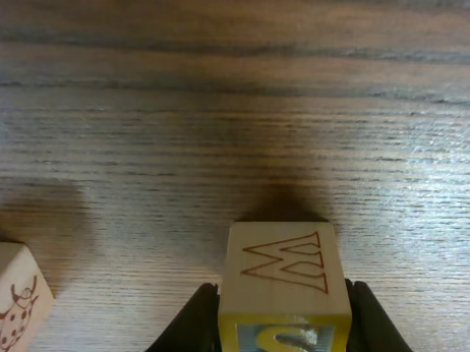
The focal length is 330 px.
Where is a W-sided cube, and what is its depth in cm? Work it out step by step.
Position in the image: (284, 313)
Edges: (221, 294), (347, 294)
Size in the image = 347 - 221 = 126 px
Physical size ≈ 2.8 cm
Depth = focal length · physical size / size in the image = 330 · 2.8 / 126 = 7.3 cm
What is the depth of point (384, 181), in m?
0.09
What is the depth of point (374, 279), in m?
0.11
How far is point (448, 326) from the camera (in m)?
0.13
